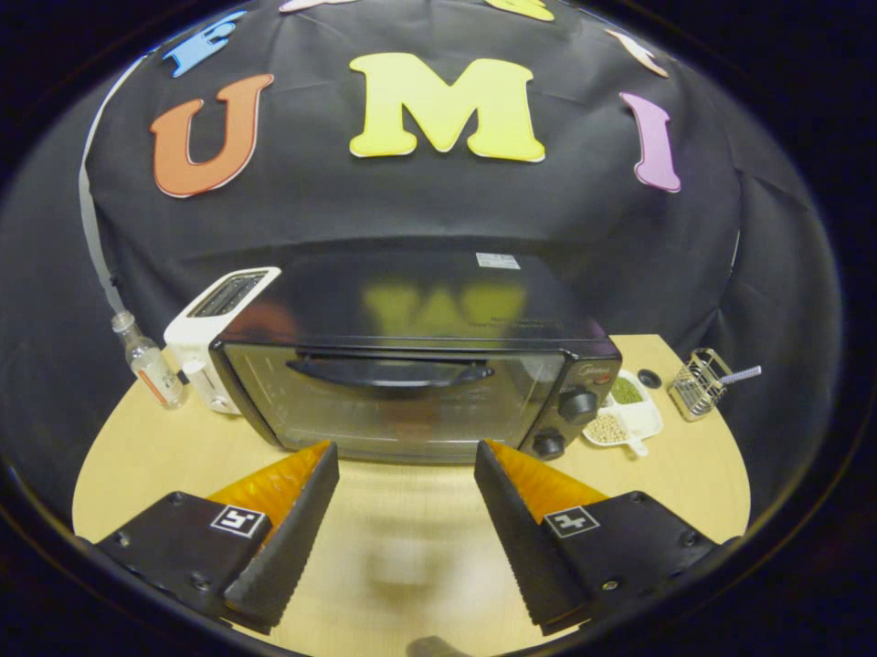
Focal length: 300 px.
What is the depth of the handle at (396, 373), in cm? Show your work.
Real span ≈ 13.6 cm
Edges: (296, 370), (485, 377)
Span in the image = sqrt((485 - 296)^2 + (377 - 370)^2) = 189 px
Depth = focal length * real span / span in the image = 300 * 13.6 / 189 = 21.6 cm
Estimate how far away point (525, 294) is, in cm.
26.2
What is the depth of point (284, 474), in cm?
10.6
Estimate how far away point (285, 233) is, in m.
0.502
